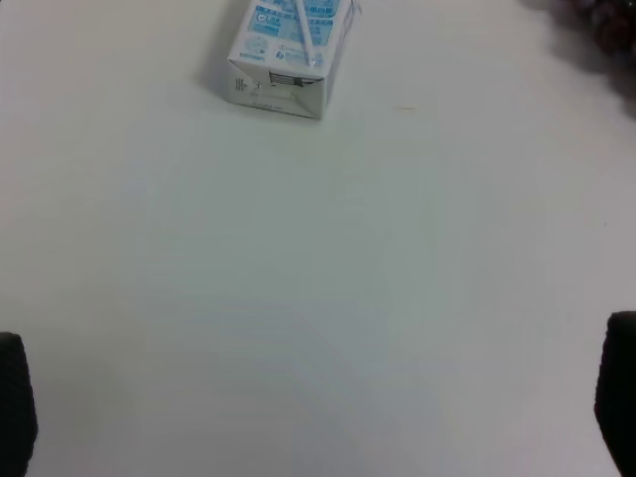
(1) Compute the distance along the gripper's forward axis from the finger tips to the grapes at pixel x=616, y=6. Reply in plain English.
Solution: Approximately 365 mm.
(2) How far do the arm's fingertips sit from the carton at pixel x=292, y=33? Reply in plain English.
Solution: About 344 mm from the carton at pixel x=292, y=33.
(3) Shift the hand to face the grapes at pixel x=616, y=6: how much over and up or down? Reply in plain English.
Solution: The move is 208 mm right and 14 mm up.
